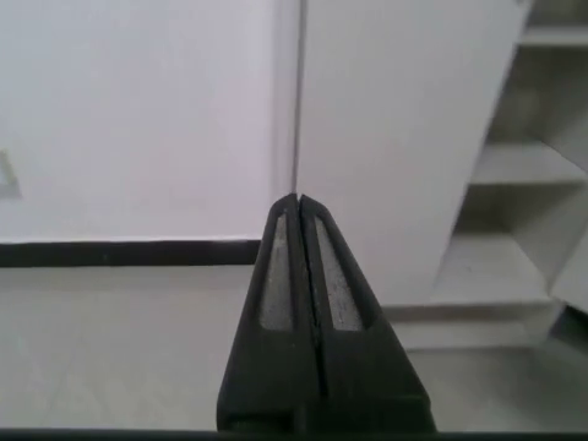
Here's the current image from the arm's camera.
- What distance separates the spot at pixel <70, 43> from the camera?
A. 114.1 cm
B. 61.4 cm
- B.
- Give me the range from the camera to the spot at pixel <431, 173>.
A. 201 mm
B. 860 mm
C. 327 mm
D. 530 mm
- D.
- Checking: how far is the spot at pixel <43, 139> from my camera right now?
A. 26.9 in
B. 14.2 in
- A.
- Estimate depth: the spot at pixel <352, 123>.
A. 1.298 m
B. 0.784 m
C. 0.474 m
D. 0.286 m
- C.
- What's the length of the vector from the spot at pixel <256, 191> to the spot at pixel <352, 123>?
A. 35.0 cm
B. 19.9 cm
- A.
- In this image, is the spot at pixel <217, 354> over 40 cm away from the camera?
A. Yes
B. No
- A.
